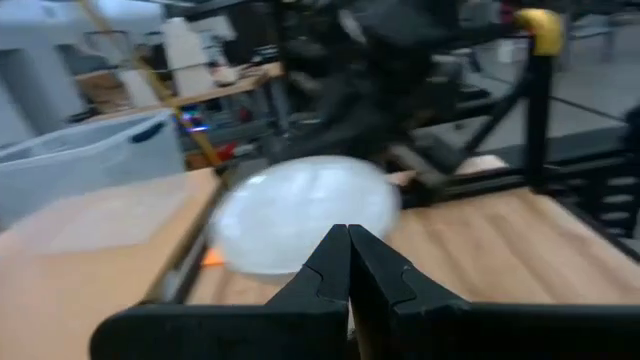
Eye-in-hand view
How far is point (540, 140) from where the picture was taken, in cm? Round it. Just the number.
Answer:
65
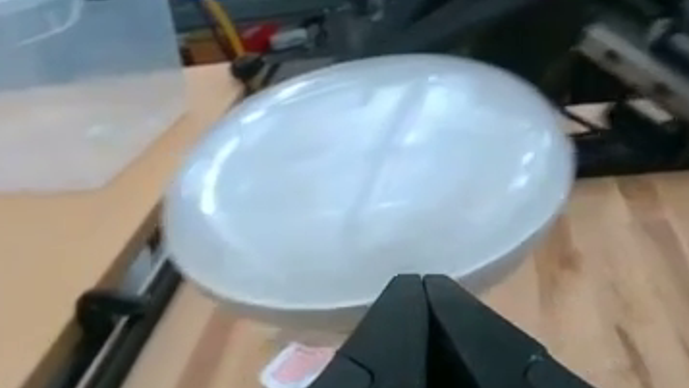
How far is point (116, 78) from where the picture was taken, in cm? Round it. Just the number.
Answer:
85
